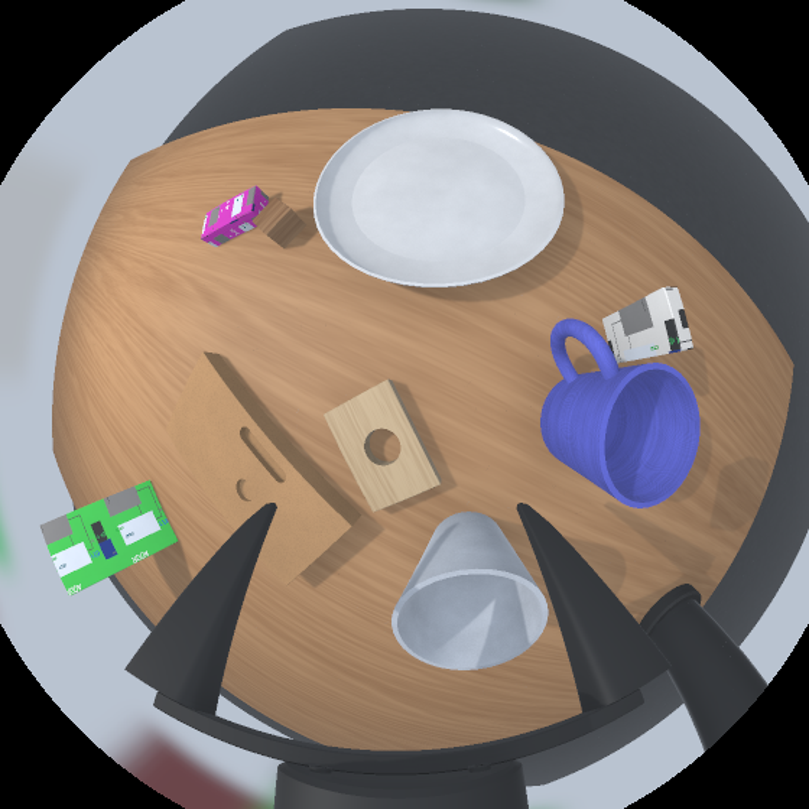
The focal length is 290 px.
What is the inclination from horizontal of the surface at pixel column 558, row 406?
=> 90°
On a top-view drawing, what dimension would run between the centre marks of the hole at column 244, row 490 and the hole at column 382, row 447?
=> 5in
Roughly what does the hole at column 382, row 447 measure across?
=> 1in
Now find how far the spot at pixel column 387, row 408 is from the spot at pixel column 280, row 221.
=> 7in
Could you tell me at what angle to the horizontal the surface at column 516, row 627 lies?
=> 82°
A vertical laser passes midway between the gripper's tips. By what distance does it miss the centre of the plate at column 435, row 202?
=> 9in
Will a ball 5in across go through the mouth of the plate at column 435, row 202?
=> Yes
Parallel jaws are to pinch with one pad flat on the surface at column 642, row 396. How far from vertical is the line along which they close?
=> 90°
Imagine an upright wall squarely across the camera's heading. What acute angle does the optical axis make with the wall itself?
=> 10°
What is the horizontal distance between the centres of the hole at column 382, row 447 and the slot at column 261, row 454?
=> 4in
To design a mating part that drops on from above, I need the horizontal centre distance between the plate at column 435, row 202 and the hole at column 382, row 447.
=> 9in
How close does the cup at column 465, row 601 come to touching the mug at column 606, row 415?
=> 2in
